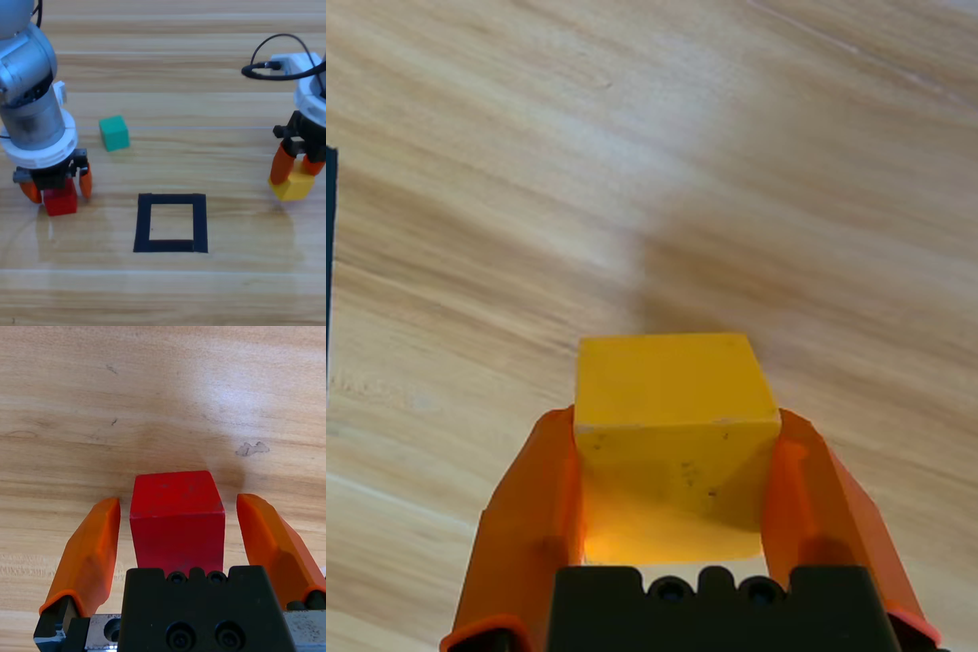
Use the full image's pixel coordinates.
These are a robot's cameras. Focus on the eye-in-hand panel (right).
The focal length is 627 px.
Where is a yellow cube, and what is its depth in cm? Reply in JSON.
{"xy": [674, 423], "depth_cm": 12.3}
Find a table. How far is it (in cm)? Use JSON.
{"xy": [900, 240], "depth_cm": 16.3}
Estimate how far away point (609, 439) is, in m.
0.124
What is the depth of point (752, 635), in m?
0.073
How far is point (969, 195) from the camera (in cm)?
15.4
